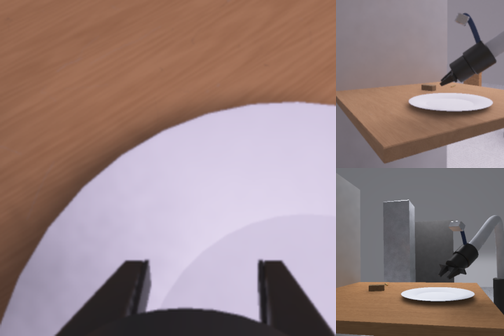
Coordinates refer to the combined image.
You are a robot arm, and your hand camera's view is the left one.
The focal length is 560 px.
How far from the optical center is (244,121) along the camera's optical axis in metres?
0.266

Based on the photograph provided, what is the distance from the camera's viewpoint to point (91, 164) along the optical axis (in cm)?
26.8

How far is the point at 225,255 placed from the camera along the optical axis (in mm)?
244

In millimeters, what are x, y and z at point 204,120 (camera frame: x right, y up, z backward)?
(17, 22, -265)

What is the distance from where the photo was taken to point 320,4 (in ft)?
1.054

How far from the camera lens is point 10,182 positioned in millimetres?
263

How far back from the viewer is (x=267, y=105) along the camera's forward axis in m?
0.270

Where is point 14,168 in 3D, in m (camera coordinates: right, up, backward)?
(-0.070, 0.000, -0.266)

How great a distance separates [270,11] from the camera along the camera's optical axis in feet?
1.041

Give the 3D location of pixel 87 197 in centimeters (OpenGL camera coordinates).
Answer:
(-3.4, -1.3, -24.5)

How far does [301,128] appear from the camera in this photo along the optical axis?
0.266 m

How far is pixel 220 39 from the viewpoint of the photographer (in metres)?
0.307
